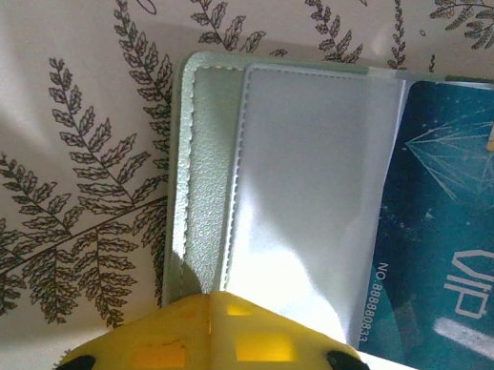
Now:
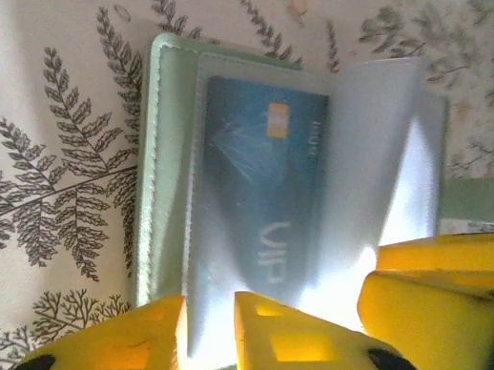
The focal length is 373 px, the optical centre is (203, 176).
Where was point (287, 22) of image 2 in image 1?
[347, 0]
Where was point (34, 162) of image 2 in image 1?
[44, 204]
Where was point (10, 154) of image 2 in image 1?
[15, 198]
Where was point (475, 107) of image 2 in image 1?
out of view
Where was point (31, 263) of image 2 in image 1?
[48, 321]
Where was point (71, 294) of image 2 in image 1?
hidden
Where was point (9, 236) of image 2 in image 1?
[19, 294]
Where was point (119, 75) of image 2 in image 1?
[144, 87]
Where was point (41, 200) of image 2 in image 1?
[55, 248]
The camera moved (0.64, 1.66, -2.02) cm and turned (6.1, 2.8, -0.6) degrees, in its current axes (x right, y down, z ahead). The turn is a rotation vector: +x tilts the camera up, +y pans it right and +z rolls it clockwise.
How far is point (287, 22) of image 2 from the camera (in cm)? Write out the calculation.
Match in image 1: (347, 0)
Lens distortion: small
With the camera's turn undone = (347, 0) rotated by (-6.1, -2.8, 0.6) degrees = (322, 50)
Disparity in x = 322 − 287 = 35 px
Pixels from centre = 322 − 203 = 119 px
Depth = (focal length × move right − pixels from centre × move ahead) / disparity = (373 × 0.64 − 119 × (-2.02)) / 35 = (238.72 − (-240.38)) / 35 = 479.1 / 35 = 13.7 cm
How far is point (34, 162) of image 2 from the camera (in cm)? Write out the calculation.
Match in image 1: (44, 204)
Lens distortion: small
With the camera's turn undone = (44, 204) rotated by (-6.1, -2.8, 0.6) degrees = (19, 244)
Disparity in y = 244 − 162 = 82 px
Pixels from centre = 244 − 176 = 68 px
Depth = (focal length × move down − pixels from centre × move ahead) / disparity = (373 × 1.66 − 68 × (-2.02)) / 82 = (619.18 − (-137.36)) / 82 = 756.54 / 82 = 9.2 cm
